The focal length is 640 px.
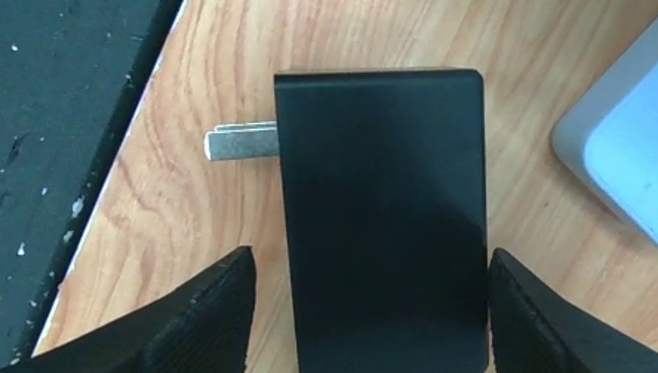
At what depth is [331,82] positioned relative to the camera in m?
0.129

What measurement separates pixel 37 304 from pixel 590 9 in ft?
0.526

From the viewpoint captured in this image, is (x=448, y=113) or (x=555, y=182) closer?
(x=448, y=113)

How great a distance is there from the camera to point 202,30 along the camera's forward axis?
15.7 centimetres

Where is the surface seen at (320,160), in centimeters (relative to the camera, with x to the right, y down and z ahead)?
(-0.1, -0.5, 13.2)

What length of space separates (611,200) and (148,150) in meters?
0.112

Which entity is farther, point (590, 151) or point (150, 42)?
point (150, 42)

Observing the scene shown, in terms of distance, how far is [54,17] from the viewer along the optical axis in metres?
0.156

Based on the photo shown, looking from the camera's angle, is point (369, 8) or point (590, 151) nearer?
point (590, 151)

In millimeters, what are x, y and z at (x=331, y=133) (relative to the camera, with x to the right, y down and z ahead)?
(1, -11, 131)

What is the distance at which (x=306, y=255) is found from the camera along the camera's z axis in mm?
136

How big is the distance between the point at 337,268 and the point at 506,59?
69 mm

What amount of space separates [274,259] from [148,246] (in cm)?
3.2

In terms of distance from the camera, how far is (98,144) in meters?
0.163

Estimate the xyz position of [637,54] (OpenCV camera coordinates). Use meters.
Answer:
(0.074, -0.032, 0.145)

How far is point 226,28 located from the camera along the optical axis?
157 mm

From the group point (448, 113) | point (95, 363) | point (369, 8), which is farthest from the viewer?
point (369, 8)

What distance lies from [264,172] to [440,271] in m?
0.053

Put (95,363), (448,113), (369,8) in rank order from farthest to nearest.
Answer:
(369,8) > (448,113) > (95,363)

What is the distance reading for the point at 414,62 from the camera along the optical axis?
0.520 ft

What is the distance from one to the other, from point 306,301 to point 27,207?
77mm

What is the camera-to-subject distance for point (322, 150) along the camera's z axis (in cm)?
13.1

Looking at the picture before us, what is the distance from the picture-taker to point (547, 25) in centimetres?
15.6
